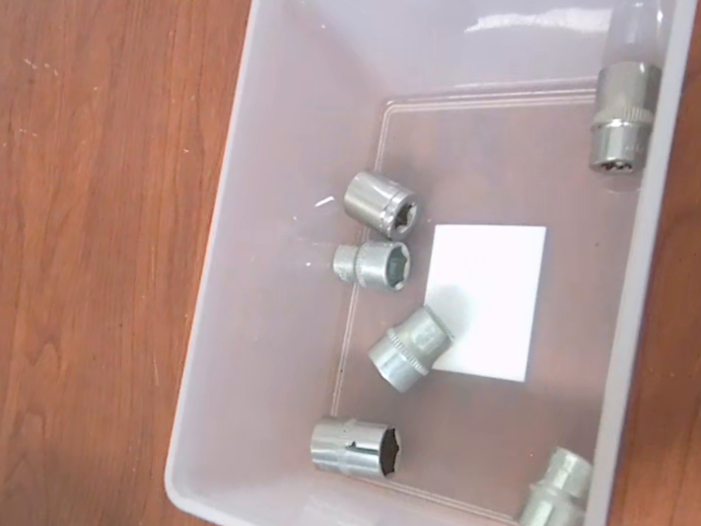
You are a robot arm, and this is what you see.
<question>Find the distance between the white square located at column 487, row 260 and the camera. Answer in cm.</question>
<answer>21.4 centimetres</answer>
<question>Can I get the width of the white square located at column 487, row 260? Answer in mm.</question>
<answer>35 millimetres</answer>
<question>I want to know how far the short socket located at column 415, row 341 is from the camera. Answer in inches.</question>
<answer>8.4 inches</answer>
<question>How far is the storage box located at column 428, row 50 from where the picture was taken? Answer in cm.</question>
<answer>20.7 centimetres</answer>
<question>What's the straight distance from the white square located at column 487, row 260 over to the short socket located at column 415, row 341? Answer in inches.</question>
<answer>1.3 inches</answer>
